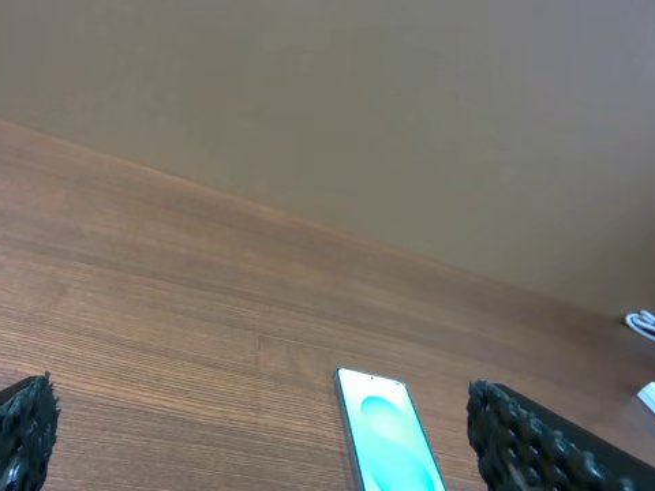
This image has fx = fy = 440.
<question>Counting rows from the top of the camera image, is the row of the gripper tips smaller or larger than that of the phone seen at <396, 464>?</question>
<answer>The row number is smaller for the gripper tips.</answer>
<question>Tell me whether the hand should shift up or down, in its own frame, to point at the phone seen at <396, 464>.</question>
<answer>Shift down.</answer>
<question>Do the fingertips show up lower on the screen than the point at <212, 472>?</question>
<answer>No.</answer>
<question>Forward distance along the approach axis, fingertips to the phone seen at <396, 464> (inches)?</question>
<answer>5.8 in.</answer>
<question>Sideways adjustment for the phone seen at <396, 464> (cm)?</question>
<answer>Probably 9.2 cm right.</answer>
